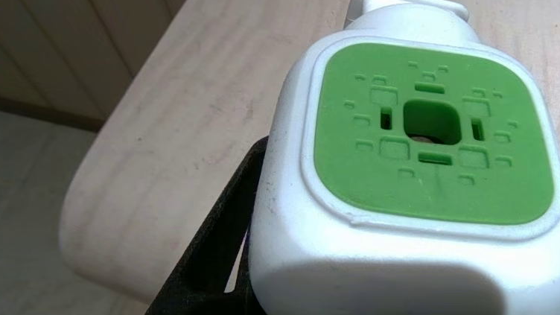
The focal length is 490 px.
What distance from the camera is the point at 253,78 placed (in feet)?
0.718

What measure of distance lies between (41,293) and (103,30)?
515 millimetres

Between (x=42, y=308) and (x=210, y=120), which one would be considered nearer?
(x=210, y=120)

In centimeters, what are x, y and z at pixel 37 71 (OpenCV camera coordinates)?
(-42.6, -15.4, 93.2)

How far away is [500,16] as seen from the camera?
229 millimetres

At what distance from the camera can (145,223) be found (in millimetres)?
192

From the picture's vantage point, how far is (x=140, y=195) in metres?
0.196

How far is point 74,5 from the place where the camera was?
2.357 ft

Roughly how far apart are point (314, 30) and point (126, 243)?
12.5 cm

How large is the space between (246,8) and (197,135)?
7.3 cm

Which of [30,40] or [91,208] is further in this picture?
[30,40]

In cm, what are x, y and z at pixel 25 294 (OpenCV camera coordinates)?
(-46.1, 25.3, 95.4)

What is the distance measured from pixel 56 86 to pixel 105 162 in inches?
33.15

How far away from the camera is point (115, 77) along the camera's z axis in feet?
2.817

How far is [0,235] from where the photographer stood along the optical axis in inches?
39.97

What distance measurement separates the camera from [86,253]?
199 mm

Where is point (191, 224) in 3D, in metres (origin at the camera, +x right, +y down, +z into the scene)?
(-0.032, 0.025, 0.189)

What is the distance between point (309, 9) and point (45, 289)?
89.9cm

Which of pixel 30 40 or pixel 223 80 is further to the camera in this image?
pixel 30 40

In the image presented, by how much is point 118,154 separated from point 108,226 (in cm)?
2.9

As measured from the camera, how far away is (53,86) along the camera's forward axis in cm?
96.9
